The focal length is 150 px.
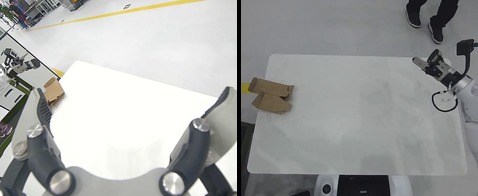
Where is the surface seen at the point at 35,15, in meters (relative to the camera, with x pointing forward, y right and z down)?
(4.292, -2.579, -2.519)

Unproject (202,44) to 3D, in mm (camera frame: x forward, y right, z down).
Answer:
(1197, 722, -458)

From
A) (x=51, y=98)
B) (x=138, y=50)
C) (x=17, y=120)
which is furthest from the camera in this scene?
(x=138, y=50)

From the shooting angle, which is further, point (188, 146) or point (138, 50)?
point (138, 50)

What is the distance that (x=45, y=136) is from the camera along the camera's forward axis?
0.09 metres

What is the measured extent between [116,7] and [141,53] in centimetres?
154.1

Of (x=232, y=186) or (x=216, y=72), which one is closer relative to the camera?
(x=232, y=186)

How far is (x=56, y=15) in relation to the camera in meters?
4.10

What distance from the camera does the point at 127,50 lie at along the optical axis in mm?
1676

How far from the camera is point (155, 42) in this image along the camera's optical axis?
1513mm

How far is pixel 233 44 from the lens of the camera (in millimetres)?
1041

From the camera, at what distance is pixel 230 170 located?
0.27 m

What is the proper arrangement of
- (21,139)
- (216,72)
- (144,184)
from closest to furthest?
(144,184) → (21,139) → (216,72)

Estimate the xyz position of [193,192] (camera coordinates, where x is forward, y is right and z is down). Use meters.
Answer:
(0.285, 0.139, 0.178)

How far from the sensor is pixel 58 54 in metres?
2.51

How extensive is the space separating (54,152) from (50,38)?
12.168 feet

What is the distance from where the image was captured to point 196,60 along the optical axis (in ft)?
3.77

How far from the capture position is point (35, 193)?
501mm

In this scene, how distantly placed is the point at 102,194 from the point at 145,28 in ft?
6.37

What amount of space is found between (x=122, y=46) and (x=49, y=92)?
1.26 meters

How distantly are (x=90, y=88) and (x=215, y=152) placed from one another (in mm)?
574

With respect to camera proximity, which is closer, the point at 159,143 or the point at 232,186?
the point at 232,186

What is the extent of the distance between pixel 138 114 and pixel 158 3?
205.9 cm
